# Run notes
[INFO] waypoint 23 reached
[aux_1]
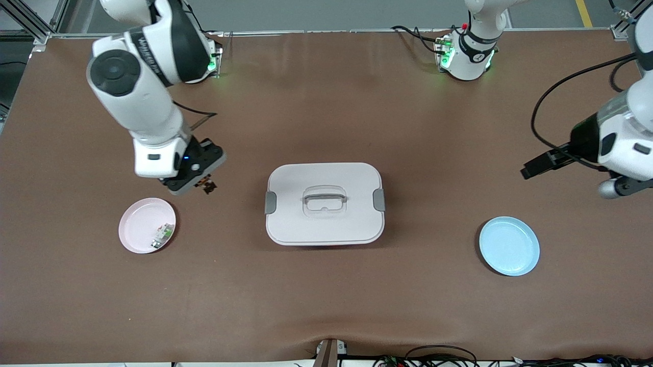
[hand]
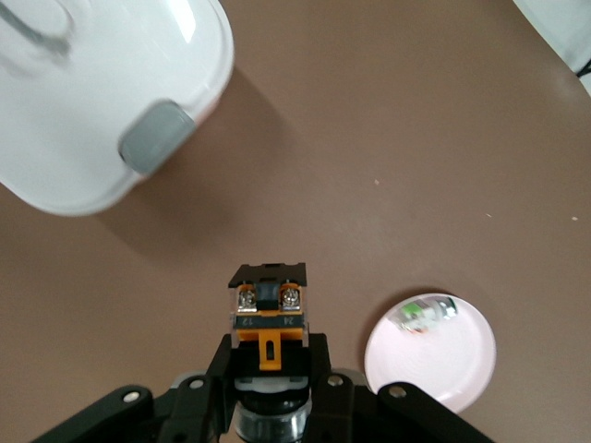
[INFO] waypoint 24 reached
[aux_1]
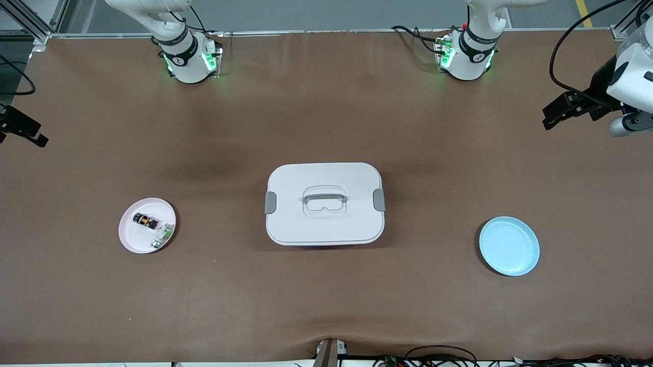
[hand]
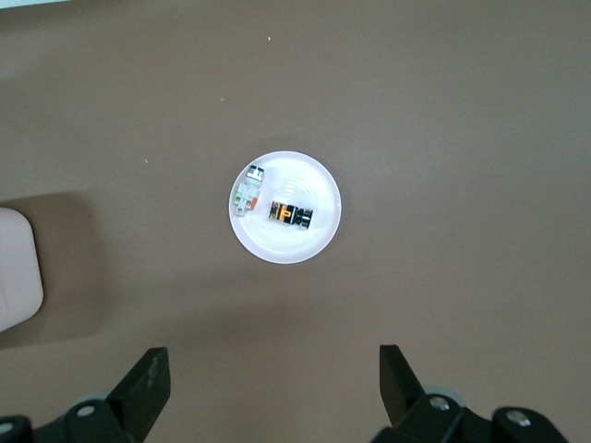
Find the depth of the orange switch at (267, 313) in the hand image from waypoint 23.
13.0cm
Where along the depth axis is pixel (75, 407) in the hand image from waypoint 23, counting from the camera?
47.4cm
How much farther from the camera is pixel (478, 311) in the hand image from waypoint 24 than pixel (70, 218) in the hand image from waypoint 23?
14.5cm
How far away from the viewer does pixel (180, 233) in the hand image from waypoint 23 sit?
46.1cm
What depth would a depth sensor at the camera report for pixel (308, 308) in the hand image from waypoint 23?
48.7cm
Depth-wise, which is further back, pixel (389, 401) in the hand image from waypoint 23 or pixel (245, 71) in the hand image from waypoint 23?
pixel (245, 71) in the hand image from waypoint 23
